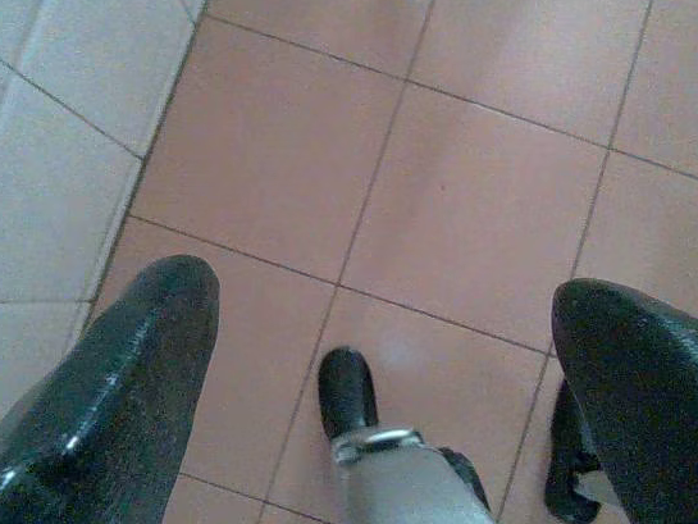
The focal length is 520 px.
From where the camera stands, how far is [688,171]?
2.259ft

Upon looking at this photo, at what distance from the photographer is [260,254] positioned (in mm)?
678

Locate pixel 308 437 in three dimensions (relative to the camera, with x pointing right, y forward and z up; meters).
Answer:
(-0.053, 0.670, -0.224)

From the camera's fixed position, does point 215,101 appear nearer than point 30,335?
No

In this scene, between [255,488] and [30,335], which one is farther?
[255,488]

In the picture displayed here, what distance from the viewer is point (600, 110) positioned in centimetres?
69.2

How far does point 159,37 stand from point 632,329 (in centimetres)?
66.0

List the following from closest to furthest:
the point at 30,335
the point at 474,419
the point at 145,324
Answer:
the point at 145,324 < the point at 30,335 < the point at 474,419

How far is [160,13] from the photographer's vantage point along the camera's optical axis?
60.2cm

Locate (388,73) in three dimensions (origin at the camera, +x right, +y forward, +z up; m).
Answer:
(0.053, 0.694, 0.251)

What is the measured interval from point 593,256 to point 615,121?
0.186 metres

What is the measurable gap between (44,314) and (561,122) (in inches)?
26.51

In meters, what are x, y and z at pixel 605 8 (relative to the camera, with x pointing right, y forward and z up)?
(0.347, 0.698, 0.344)

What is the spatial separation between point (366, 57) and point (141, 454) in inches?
27.37

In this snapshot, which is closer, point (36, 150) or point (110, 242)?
point (36, 150)

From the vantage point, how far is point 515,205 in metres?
0.684

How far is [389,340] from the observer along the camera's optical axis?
2.210 feet

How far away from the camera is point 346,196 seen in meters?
0.684

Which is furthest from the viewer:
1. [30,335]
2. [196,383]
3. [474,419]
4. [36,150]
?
[474,419]

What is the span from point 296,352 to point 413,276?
179 millimetres

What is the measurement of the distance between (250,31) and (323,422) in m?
0.522

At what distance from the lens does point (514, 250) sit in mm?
679

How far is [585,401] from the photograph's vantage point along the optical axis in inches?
3.57
